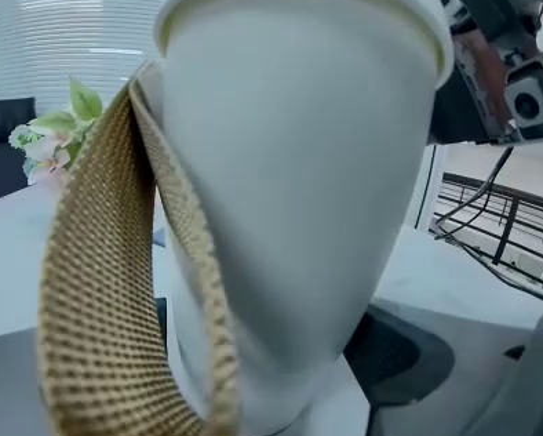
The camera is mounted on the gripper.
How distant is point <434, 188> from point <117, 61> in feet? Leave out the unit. 13.7
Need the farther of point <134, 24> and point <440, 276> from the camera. point <134, 24>
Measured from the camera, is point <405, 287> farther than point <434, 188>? No.
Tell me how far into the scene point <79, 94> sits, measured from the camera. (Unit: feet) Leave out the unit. 0.5
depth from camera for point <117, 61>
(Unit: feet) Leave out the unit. 6.8
